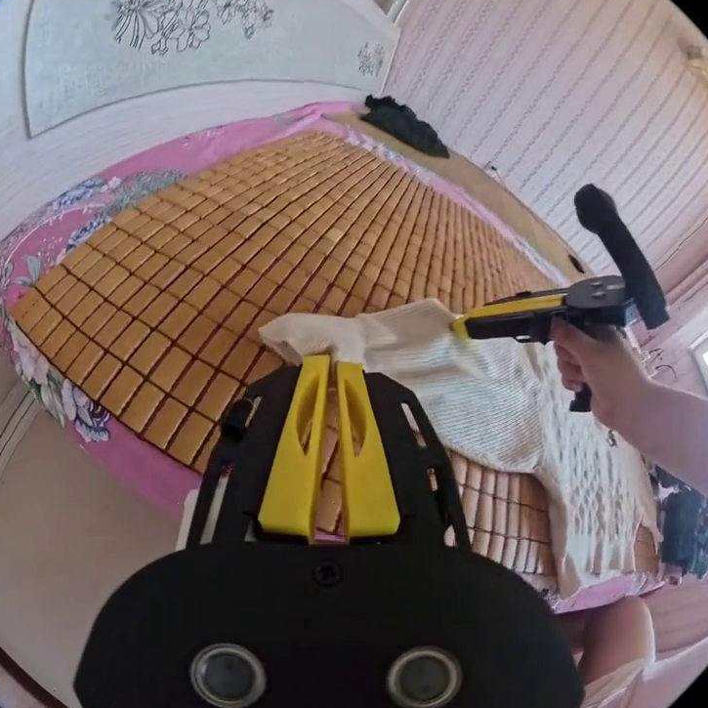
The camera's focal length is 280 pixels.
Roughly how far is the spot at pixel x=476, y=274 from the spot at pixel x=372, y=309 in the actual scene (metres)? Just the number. 0.366
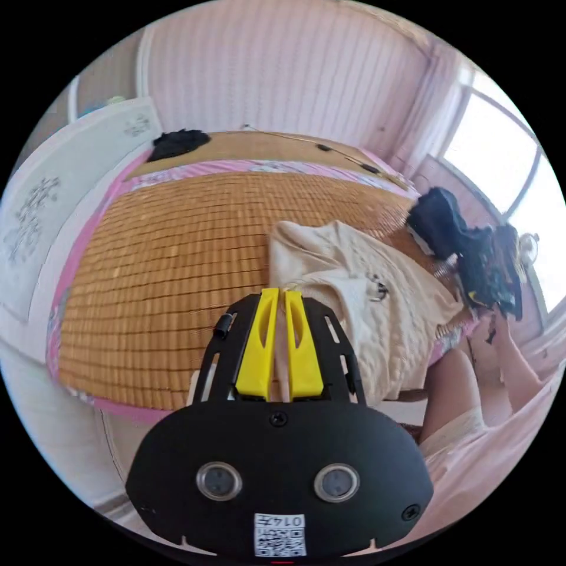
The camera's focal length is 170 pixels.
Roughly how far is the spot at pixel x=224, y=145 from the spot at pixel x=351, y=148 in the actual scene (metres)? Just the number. 1.639
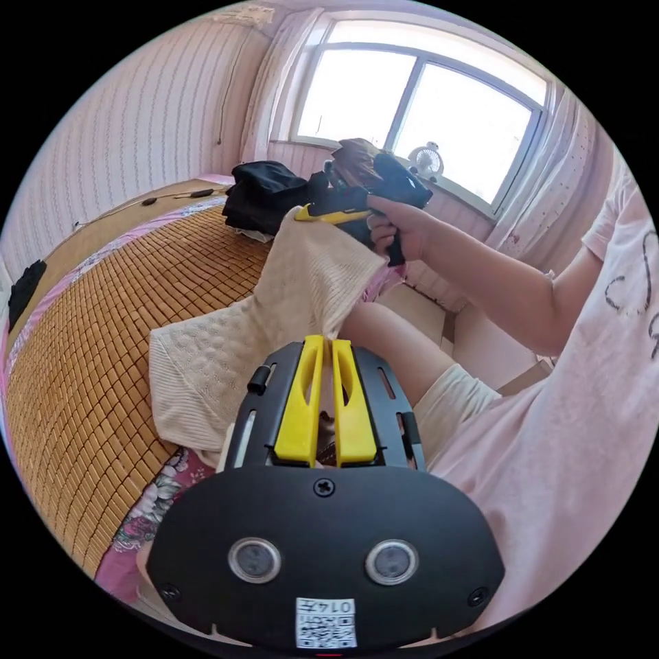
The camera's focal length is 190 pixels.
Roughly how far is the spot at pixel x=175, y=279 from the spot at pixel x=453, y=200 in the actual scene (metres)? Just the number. 2.339
